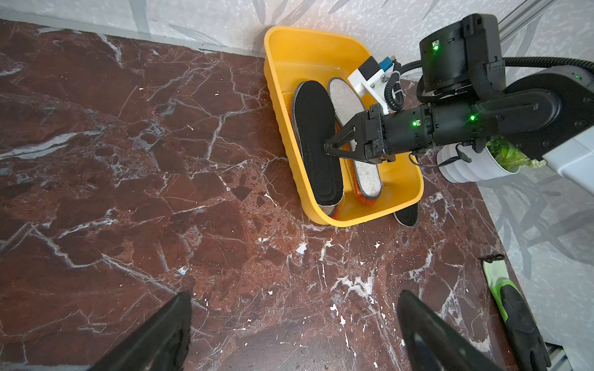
Input: What's the z-distance of the black insole at x=312, y=111 from the camera? (in metres)
Output: roughly 0.389 meters
Input: Where is the black insole at x=312, y=111 vertically relative to where my hand is pointing, in the wrist camera image? (in metres)
Output: 0.026 meters up
Input: Is the tool tip left of the black insole at x=312, y=111?
Output: yes
